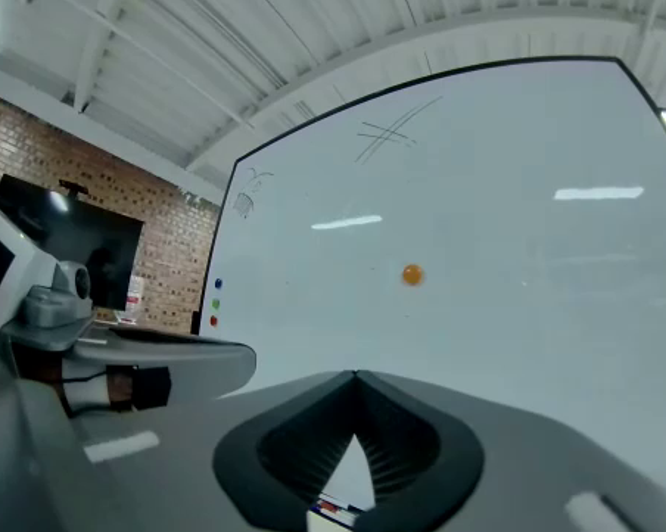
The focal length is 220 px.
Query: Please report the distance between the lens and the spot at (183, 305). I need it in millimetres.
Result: 2372mm.
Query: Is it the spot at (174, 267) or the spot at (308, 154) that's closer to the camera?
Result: The spot at (308, 154).
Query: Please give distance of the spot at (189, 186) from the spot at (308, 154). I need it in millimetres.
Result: 2407mm.
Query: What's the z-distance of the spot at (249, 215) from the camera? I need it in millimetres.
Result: 641mm.
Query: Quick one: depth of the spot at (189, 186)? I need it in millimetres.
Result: 2268mm.
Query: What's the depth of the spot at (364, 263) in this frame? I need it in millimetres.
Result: 394mm.
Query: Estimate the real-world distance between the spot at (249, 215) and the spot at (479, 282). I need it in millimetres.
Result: 609mm.
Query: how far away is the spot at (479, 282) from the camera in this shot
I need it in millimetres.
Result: 280mm.
